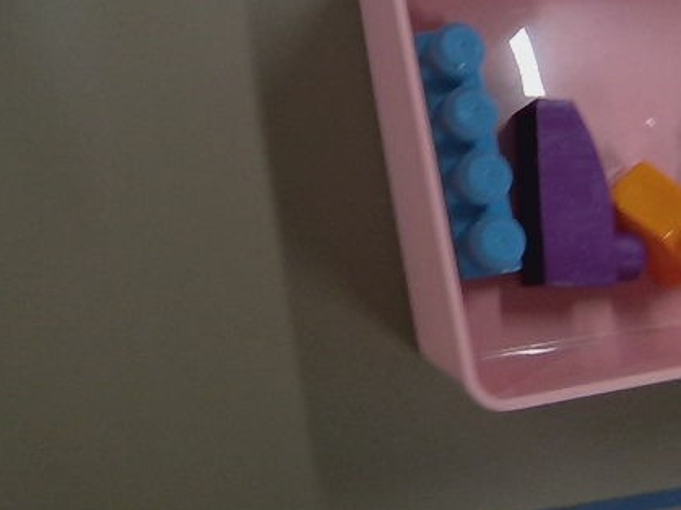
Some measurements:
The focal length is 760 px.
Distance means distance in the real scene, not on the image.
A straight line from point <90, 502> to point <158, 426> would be 4 centimeters long.
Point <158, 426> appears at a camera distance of 37 centimeters.
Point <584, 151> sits 38 centimeters from the camera.
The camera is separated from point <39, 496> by 36 centimeters.
